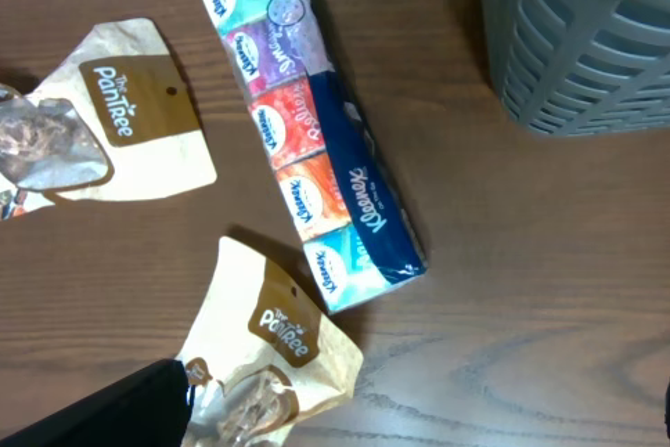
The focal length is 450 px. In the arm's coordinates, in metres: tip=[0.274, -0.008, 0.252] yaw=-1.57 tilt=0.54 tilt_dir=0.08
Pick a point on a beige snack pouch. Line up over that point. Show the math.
Beige snack pouch: at (270, 359)
Spot straight below the gripper: (416, 297)
Gap right in the image ≈ -0.108 m
Gap up in the image ≈ -0.044 m
Image right, in the arm's axes = (cos(yaw), sin(yaw)) = (cos(-1.57), sin(-1.57)) = (0.001, -1.000)
Image up, in the arm's axes = (-sin(yaw), cos(yaw)) = (1.000, 0.001)
Move = gap right * image right + gap up * image up = -0.108 * (0.001, -1.000) + (-0.044) * (1.000, 0.001) = (-0.044, 0.108) m
New position = tip + move = (0.274, -0.008) + (-0.044, 0.108) = (0.230, 0.100) m
Length of the move = sqrt((-0.044)^2 + 0.108^2) = 0.117 m
Already lined up (within 0.02 m)? 0.117 >= 0.02, so no
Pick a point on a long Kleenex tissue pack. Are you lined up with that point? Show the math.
Long Kleenex tissue pack: at (350, 219)
Spot straight below the gripper: (416, 297)
Gap right in the image ≈ -0.044 m
Gap up in the image ≈ 0.057 m
Image right, in the arm's axes = (cos(yaw), sin(yaw)) = (cos(-1.57), sin(-1.57)) = (0.001, -1.000)
Image up, in the arm's axes = (-sin(yaw), cos(yaw)) = (1.000, 0.001)
Move = gap right * image right + gap up * image up = -0.044 * (0.001, -1.000) + 0.057 * (1.000, 0.001) = (0.057, 0.044) m
New position = tip + move = (0.274, -0.008) + (0.057, 0.044) = (0.331, 0.036) m
Length of the move = sqrt(0.057^2 + 0.044^2) = 0.072 m
Lined up (within 0.02 m)? 0.072 >= 0.02, so no
